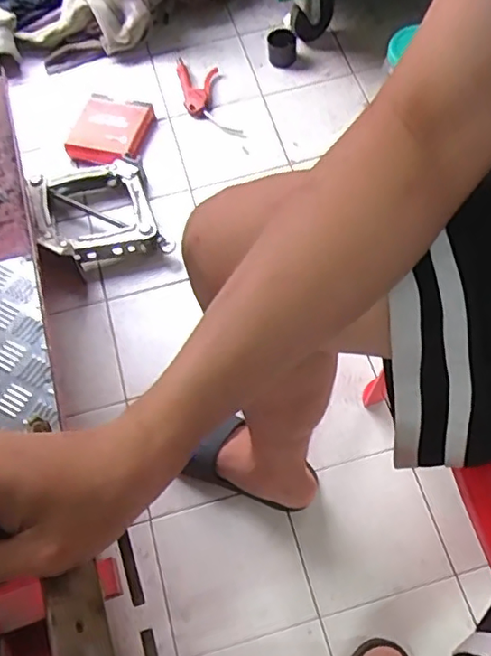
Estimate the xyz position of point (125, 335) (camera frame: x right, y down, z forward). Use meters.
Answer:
(-0.206, 0.018, 1.010)

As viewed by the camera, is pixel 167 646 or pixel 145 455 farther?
pixel 167 646

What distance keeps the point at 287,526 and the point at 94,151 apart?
29.97 inches

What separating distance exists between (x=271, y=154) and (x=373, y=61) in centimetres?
31.0

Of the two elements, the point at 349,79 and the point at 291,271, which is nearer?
the point at 291,271

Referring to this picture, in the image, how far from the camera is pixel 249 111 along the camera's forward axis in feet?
3.937

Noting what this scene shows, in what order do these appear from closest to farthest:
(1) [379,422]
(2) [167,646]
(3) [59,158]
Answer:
(2) [167,646], (1) [379,422], (3) [59,158]

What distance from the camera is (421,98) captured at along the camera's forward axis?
12.20 inches

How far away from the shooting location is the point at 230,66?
1.266 m

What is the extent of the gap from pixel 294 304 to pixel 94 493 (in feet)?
0.464

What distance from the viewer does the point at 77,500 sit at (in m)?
0.253

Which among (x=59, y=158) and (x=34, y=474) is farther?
(x=59, y=158)

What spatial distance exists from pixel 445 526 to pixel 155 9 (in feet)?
3.747

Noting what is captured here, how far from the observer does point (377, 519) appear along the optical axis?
789mm

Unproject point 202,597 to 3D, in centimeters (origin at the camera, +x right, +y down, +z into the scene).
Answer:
(-5.9, 37.1, 74.7)

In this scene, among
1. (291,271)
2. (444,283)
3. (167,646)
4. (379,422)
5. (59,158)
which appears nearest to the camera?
(291,271)

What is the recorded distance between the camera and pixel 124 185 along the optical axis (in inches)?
43.12

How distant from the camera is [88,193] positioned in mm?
1091

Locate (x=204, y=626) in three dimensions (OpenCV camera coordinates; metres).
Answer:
(-0.056, 0.404, 0.730)

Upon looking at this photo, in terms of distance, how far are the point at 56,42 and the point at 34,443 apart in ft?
3.992

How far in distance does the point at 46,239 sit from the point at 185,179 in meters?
0.286

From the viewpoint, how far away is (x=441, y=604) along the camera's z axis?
72.3 cm

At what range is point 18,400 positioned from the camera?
0.725m
